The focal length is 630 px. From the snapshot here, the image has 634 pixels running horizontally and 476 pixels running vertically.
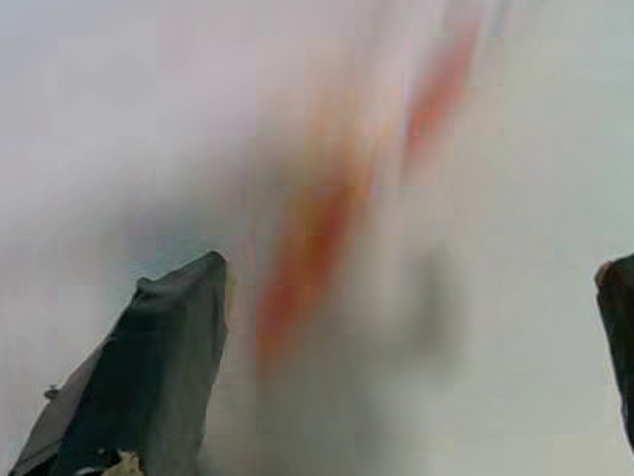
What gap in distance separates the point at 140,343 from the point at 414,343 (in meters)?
0.201

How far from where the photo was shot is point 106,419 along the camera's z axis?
7.1cm

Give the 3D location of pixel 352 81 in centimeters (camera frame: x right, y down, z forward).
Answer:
(1.1, -4.8, 19.1)

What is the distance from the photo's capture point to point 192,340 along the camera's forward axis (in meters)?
0.088

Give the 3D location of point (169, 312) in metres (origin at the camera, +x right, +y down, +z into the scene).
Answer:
(-0.019, 0.010, 0.084)

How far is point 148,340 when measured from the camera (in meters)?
0.080

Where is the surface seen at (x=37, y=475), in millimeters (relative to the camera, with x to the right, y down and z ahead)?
(-29, 24, 68)

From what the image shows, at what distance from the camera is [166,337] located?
81 millimetres

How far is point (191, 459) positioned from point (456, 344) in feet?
0.629

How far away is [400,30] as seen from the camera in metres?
0.207

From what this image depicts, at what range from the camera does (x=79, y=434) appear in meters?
0.070

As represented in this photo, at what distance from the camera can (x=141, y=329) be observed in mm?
82

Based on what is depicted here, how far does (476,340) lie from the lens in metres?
0.261

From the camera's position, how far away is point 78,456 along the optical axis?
0.068m
